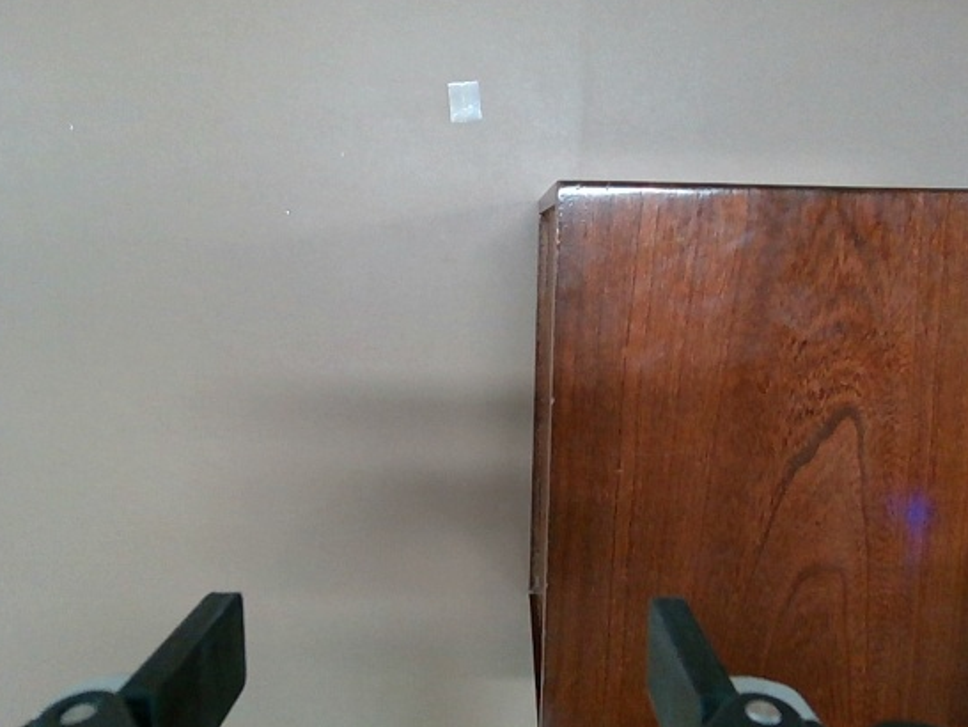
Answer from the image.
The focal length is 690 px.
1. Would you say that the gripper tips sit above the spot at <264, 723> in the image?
Yes.
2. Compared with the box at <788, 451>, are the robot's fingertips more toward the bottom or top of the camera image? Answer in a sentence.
The robot's fingertips are nearer the bottom of the camera image than the box at <788, 451>.
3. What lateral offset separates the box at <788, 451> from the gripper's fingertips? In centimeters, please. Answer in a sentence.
The left/right displacement of the box at <788, 451> relative to the tool tip is 16.8 centimetres to the right.
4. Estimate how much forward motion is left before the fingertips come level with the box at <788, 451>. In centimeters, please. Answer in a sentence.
The approach-axis offset between the TCP and the box at <788, 451> is 20.0 centimetres.
